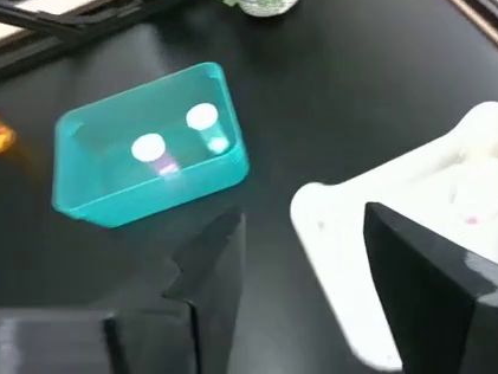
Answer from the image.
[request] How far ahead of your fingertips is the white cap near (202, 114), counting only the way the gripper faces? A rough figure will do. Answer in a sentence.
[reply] For the fingertips to be even with the white cap near (202, 114), the arm must advance 28 cm.
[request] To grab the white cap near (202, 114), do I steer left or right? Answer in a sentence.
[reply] In this image, the white cap near (202, 114) sits on the gripper's left.
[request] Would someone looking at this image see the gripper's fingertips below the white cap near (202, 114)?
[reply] Yes.
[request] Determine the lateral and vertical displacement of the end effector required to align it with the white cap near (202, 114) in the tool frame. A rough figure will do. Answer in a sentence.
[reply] To line the gripper up with the white cap near (202, 114) in its own frame, it should move 8 cm left and 4 cm down.
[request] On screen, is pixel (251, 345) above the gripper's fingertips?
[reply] No.
